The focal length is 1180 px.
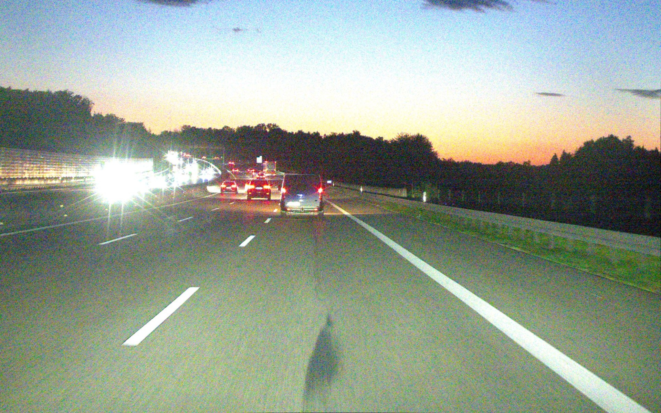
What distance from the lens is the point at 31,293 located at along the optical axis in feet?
53.1

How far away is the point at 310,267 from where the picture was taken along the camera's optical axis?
2196 cm

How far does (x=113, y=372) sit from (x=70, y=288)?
756cm

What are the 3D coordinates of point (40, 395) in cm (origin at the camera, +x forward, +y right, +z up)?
(852, -208, -139)

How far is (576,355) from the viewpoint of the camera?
36.0 ft

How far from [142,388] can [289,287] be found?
29.0 ft

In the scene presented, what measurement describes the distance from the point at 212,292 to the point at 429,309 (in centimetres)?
348

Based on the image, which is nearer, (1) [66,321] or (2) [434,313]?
(1) [66,321]

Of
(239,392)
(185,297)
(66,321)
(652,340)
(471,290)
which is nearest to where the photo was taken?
(239,392)

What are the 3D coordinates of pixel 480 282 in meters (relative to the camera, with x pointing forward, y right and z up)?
(19.01, 2.45, -1.28)

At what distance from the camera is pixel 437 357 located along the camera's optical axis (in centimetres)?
1061

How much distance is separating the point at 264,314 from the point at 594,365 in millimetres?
4855

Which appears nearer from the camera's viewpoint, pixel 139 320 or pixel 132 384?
pixel 132 384

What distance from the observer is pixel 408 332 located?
40.7 feet

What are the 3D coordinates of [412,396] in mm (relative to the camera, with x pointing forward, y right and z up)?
(8676, 621, -1418)

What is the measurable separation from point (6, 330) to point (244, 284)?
636 centimetres

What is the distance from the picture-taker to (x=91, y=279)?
1831cm

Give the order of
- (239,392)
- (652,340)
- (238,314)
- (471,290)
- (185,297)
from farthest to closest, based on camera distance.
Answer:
(471,290) > (185,297) > (238,314) > (652,340) > (239,392)

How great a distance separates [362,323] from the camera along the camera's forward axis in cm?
1313

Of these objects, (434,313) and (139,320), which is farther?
(434,313)

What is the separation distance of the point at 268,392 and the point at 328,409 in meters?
0.72

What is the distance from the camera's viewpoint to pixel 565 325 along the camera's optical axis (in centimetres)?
1341

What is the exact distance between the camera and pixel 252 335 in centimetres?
1214
